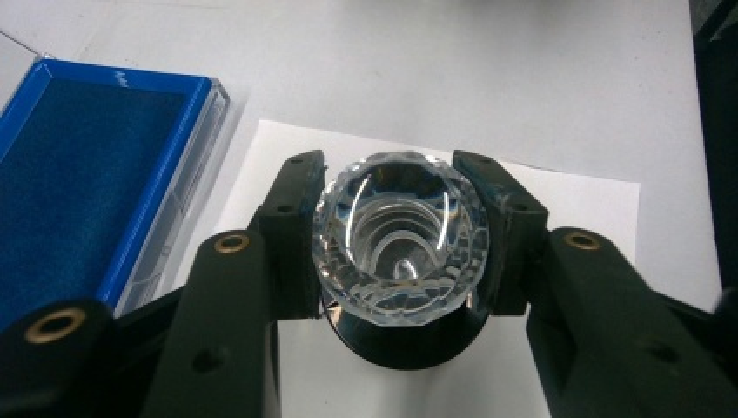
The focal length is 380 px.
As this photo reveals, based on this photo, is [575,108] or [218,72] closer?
[575,108]

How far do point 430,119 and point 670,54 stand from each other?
101mm

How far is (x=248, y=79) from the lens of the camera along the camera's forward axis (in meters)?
0.17

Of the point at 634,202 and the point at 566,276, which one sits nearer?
the point at 566,276

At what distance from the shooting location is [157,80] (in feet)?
0.51

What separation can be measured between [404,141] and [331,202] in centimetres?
6.4

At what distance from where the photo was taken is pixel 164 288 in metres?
0.14

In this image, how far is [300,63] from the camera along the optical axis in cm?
17.0

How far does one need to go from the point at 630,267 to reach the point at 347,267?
0.06 meters

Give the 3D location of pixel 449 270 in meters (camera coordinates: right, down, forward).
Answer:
(0.019, 0.014, 0.088)

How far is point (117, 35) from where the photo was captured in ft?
0.62

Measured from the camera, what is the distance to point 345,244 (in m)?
0.09

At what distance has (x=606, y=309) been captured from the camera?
0.197ft

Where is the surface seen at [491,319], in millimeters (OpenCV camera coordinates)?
(40, 36, 122)

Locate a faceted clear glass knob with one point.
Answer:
(399, 249)

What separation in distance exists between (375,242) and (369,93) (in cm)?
8.6

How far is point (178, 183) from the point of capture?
0.466 feet

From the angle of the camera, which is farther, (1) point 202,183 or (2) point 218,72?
(2) point 218,72
